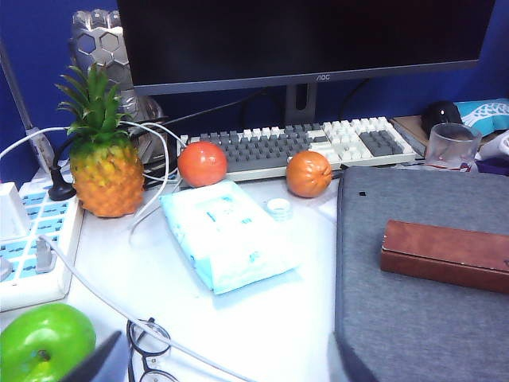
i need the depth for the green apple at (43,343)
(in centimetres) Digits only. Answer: 31.1
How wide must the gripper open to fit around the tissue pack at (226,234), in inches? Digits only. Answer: 4.9
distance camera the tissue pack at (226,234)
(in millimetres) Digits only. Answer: 460
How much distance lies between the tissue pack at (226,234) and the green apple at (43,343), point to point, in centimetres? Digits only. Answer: 22.0
